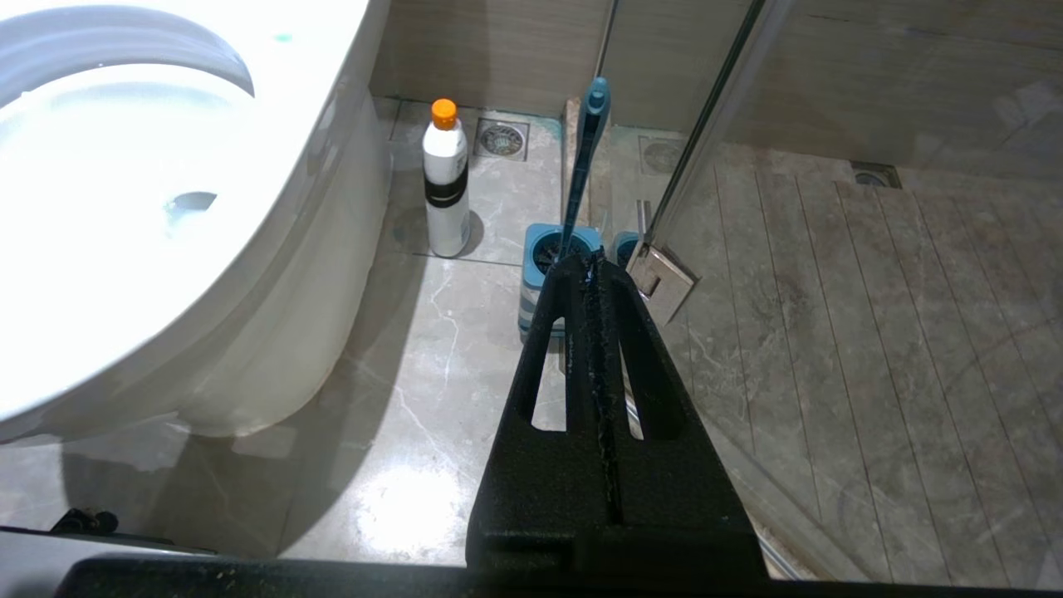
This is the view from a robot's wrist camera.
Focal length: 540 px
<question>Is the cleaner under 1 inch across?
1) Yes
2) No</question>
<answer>2</answer>
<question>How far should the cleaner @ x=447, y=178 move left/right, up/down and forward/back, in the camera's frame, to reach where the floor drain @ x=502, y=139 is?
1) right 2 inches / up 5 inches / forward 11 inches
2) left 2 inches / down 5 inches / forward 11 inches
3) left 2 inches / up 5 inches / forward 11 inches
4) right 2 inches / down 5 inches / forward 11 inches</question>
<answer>1</answer>
